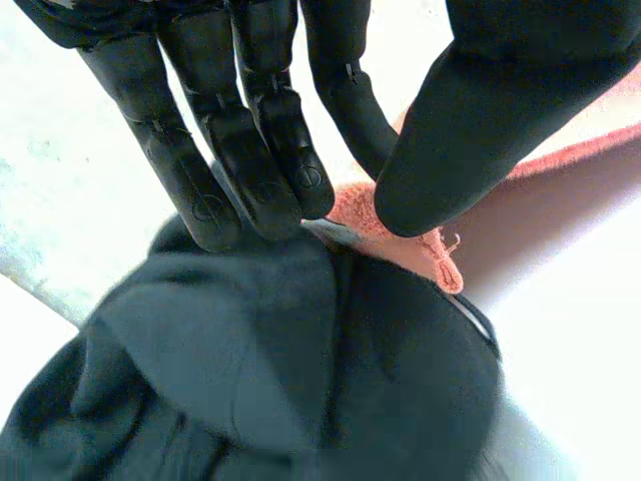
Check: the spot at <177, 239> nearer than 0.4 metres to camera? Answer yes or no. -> yes
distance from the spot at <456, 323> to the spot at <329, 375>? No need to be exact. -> 0.06 metres
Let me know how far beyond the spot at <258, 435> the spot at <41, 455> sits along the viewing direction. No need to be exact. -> 0.04 metres
